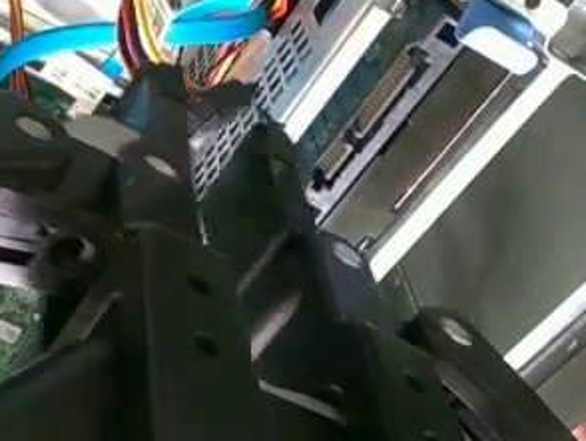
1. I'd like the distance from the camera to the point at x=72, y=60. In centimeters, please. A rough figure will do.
27 centimeters.
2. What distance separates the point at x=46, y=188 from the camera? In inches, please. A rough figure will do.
4 inches.
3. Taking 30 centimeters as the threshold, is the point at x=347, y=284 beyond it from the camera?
No.
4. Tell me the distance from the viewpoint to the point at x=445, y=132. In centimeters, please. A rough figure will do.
19 centimeters.
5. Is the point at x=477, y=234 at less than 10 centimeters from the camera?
No.
